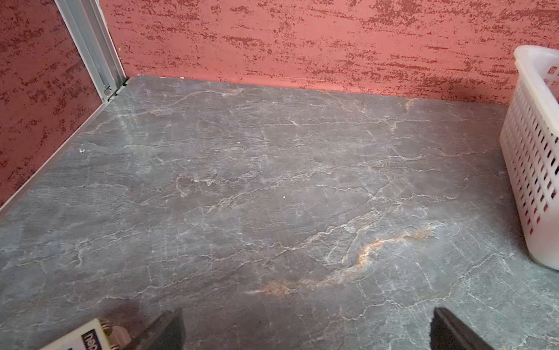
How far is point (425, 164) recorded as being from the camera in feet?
0.95

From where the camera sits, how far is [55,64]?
36.1 cm

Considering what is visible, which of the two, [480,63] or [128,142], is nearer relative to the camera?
[128,142]

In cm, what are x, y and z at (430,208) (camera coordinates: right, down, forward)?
(15.5, 3.2, 24.5)

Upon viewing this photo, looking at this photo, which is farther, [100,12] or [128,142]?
[100,12]

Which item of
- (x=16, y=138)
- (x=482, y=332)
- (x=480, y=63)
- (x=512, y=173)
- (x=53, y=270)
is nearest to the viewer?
(x=482, y=332)

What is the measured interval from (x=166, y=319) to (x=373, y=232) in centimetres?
18.4

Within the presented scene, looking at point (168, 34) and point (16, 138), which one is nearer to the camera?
point (16, 138)

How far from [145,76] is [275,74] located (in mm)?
198

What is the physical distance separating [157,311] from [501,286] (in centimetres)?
26.5

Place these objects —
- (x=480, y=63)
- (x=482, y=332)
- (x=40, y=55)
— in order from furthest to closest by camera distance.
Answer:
(x=480, y=63)
(x=40, y=55)
(x=482, y=332)

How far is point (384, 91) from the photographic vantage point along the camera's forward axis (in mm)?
432

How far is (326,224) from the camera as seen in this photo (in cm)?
23.2

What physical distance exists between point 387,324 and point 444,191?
159mm

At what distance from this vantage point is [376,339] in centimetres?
16.8

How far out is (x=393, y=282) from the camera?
0.638 feet

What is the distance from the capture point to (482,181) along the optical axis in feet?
0.89

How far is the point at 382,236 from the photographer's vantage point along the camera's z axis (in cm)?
22.3

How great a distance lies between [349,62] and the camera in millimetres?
406

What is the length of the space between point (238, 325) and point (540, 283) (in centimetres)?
24.8

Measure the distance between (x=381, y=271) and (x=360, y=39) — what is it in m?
0.33

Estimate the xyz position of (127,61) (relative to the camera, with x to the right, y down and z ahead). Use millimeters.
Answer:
(-240, -170, 437)

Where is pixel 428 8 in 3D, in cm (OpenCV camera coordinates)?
(21.3, -22.2, 34.5)
